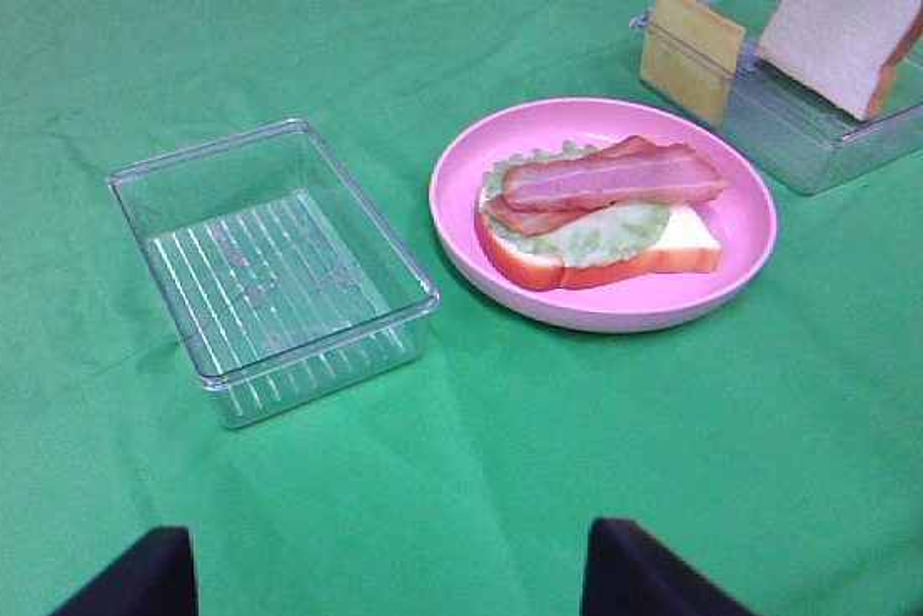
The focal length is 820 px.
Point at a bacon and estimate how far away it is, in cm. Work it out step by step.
Position in the image: (628, 171)
Endpoints: (505, 180), (711, 166)
Size in the image = √((711 − 505)² + (180 − 166)²) = 206 px
True size ≈ 13.0 cm
Distance from the camera = focal length × true size / size in the image = 820 × 13.0 / 206 = 51.7 cm
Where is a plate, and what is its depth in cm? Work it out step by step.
Position in the image: (743, 221)
Endpoints: (433, 214), (775, 214)
Size in the image = 775 − 433 = 342 px
True size ≈ 20.7 cm
Distance from the camera = focal length × true size / size in the image = 820 × 20.7 / 342 = 49.6 cm
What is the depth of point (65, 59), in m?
0.689
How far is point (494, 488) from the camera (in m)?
0.414
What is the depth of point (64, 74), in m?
0.674
